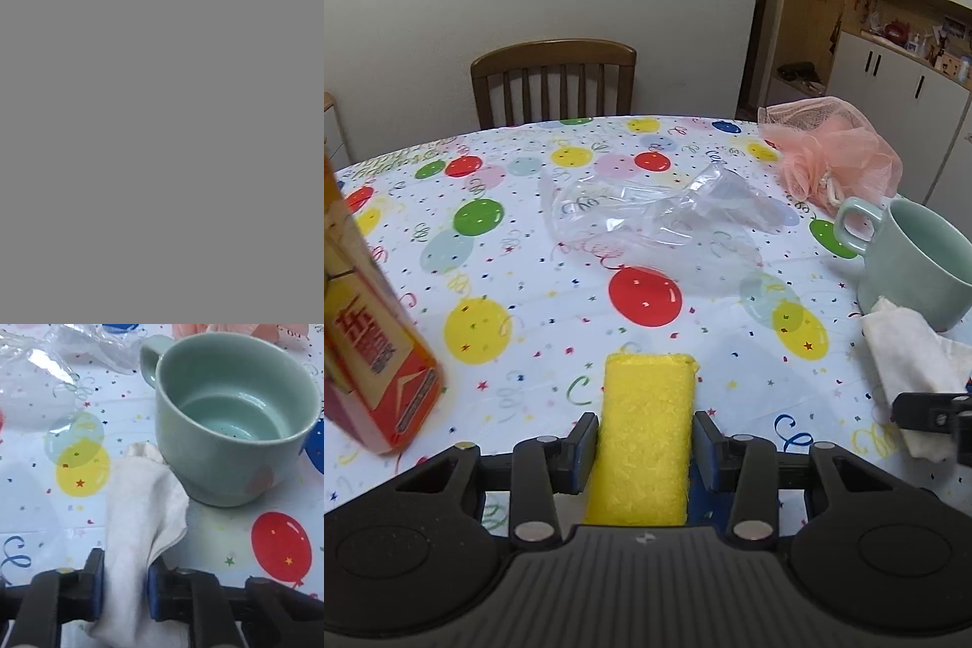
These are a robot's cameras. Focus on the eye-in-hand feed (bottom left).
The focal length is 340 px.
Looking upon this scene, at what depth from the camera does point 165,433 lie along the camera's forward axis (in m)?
0.168

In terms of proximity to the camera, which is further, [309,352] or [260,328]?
[309,352]

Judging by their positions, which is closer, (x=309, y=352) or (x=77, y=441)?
(x=77, y=441)

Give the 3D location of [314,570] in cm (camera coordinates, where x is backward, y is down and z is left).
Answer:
(-18.3, 5.0, -9.1)

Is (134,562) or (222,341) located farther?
(222,341)

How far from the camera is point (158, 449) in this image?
18.7 cm

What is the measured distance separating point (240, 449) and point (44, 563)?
12.3cm

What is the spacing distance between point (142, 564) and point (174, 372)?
0.350 feet

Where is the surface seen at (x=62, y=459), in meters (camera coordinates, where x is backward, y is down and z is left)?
(-0.221, -0.018, 0.066)

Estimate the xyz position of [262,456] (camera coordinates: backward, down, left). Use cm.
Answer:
(-14.7, -1.3, -4.5)

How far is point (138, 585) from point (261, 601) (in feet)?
0.171

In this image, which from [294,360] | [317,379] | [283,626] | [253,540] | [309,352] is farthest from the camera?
[309,352]

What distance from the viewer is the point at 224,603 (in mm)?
85

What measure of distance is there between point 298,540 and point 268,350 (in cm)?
11.2

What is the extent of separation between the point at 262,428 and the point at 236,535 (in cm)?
7.1

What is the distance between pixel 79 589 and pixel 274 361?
6.21 inches

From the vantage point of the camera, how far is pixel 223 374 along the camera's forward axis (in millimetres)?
198

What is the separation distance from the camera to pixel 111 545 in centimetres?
13.4

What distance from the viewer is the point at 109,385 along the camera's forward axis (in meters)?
0.261

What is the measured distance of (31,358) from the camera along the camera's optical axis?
9.44 inches

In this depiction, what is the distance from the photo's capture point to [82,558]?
184 mm

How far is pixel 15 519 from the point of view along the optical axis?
0.642ft

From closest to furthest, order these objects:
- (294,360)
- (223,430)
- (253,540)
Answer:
1. (294,360)
2. (253,540)
3. (223,430)
